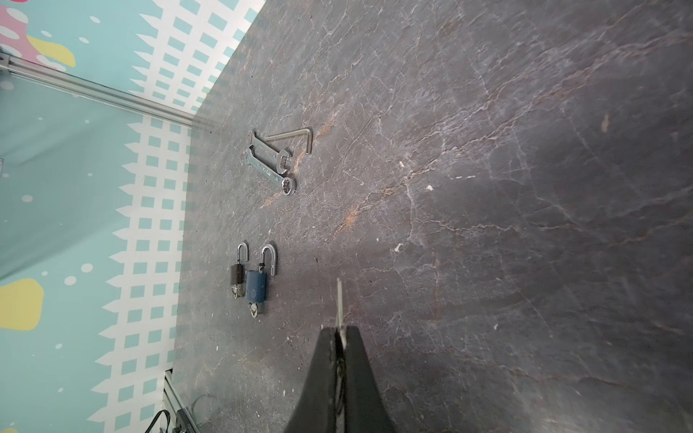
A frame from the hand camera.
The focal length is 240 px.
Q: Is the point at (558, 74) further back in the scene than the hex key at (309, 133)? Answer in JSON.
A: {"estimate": false}
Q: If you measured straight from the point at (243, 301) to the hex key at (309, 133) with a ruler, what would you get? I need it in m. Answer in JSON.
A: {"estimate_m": 0.258}
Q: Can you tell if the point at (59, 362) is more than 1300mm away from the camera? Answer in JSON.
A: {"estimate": false}
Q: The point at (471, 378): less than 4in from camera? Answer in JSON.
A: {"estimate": false}
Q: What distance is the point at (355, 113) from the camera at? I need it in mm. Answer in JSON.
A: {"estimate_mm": 230}
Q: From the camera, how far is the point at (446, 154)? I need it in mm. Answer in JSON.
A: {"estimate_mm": 163}
